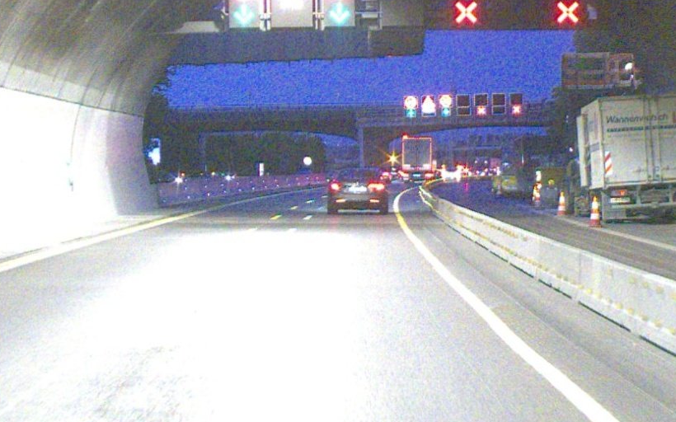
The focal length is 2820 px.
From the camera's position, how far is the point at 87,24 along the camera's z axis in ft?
194

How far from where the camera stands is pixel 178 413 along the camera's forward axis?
56.7 ft

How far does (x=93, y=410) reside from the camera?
1726 cm

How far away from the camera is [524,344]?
2400 cm

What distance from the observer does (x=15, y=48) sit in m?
50.8

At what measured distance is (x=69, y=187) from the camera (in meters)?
64.2

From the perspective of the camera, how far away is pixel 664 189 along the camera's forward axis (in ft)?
233

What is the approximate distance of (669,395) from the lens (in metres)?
18.8
